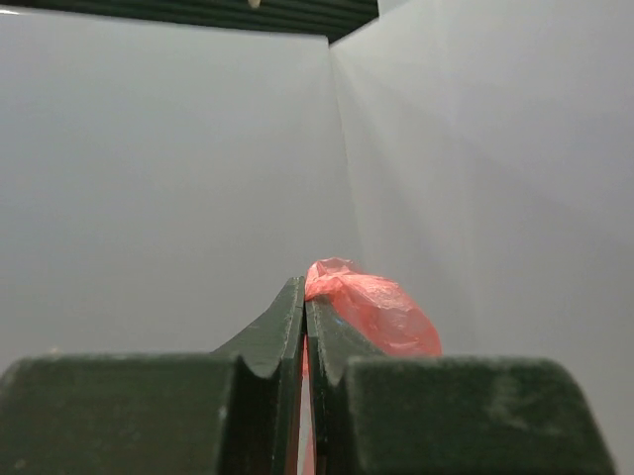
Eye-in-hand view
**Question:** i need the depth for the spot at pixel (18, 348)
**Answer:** 21.2 in, roughly.

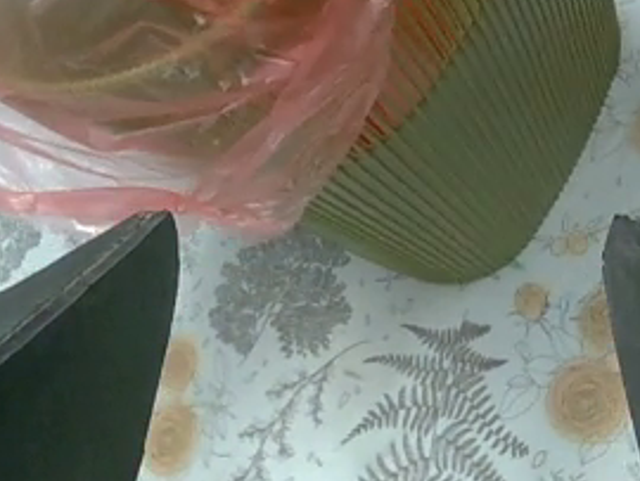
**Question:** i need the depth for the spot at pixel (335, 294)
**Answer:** 20.9 in, roughly.

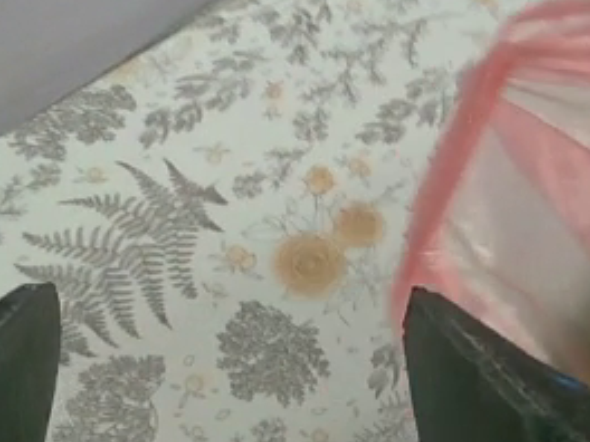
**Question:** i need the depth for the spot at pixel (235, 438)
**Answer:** 18.1 in, roughly.

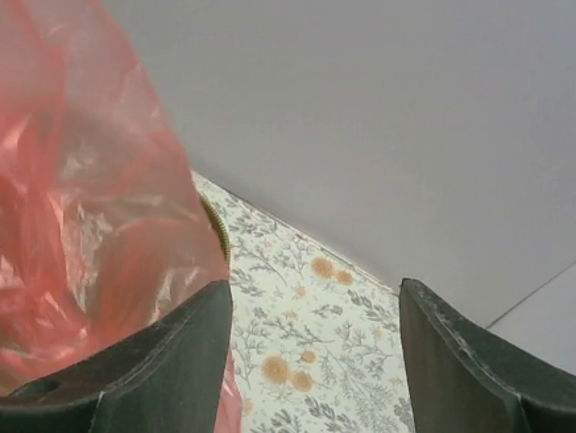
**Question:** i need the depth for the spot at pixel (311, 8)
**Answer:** 25.9 in, roughly.

